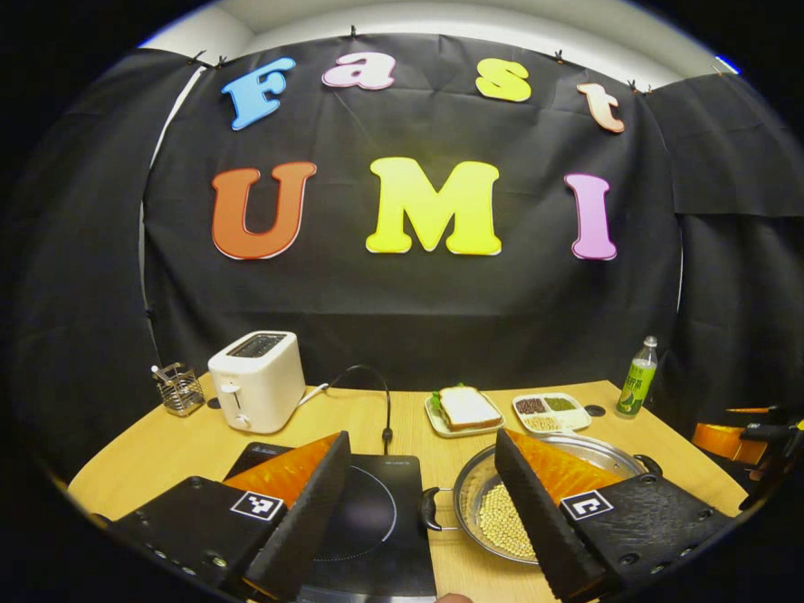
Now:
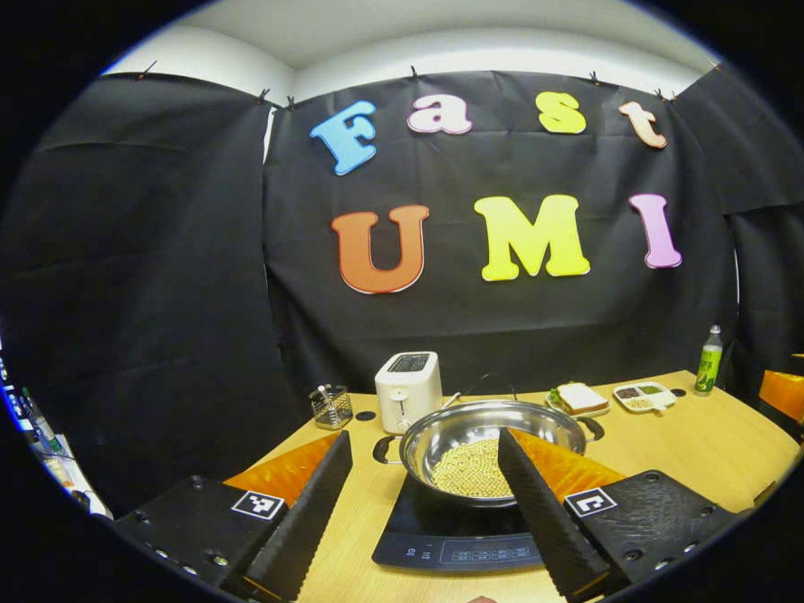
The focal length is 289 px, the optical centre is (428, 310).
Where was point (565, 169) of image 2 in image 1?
[493, 137]
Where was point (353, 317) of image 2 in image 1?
[219, 286]
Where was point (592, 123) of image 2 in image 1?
[539, 95]
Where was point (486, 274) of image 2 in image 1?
[371, 244]
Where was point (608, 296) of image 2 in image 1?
[519, 285]
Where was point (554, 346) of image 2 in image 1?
[443, 338]
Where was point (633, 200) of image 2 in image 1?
[569, 179]
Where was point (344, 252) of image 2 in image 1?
[219, 211]
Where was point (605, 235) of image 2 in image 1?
[526, 214]
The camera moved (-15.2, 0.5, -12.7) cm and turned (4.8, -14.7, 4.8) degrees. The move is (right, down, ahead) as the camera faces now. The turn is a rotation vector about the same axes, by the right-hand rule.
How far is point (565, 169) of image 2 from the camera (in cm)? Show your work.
Same point in image 1: (493, 137)
Lens distortion: too large to triangulate
Depth ~ 79.1 cm
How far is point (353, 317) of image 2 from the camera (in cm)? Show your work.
Same point in image 1: (219, 286)
Lens distortion: too large to triangulate
Depth ~ 88.6 cm
